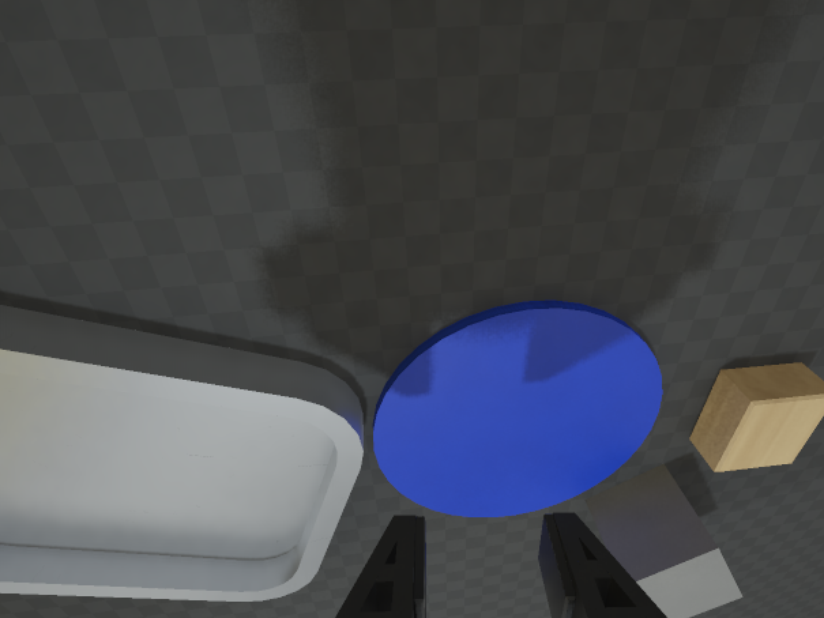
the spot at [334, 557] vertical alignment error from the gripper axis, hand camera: Down: 76 millimetres
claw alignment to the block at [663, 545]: Right: 66 millimetres, then down: 50 millimetres
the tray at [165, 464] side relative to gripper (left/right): Left
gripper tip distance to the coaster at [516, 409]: 48 millimetres
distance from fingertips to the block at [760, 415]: 97 millimetres
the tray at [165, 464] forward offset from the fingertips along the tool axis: 35 millimetres
